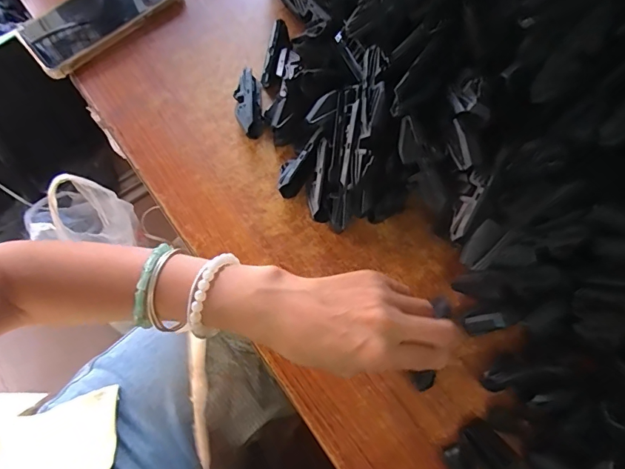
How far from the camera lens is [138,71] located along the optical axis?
1.456 ft

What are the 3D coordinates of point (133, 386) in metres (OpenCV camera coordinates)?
(-0.178, 0.151, 0.427)

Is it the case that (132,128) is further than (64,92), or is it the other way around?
(64,92)

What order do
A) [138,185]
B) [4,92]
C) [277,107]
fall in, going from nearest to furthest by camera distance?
[277,107]
[4,92]
[138,185]

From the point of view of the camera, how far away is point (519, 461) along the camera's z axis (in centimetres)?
30.6

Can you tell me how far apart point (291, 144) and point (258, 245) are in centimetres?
10.2

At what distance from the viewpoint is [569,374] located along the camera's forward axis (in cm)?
31.8

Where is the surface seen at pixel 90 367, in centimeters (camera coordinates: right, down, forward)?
(-23.5, 14.0, 45.2)

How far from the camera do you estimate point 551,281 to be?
312 mm

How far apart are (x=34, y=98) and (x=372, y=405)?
90.5cm

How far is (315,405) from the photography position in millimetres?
326

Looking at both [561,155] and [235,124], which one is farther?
[235,124]

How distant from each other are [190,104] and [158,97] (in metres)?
0.033

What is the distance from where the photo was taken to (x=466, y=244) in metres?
0.304

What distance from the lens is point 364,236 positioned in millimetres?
376

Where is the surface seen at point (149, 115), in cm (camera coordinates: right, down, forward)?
(-16.0, -11.6, 42.1)

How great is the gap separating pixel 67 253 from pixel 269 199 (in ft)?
0.546

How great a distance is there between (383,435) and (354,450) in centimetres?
2.3

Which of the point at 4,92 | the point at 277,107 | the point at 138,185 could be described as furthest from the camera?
the point at 138,185

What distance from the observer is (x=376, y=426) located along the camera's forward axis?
1.047 feet

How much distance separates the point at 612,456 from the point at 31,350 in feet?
3.607

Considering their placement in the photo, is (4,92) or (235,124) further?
(4,92)

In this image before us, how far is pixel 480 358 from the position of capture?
1.099 feet
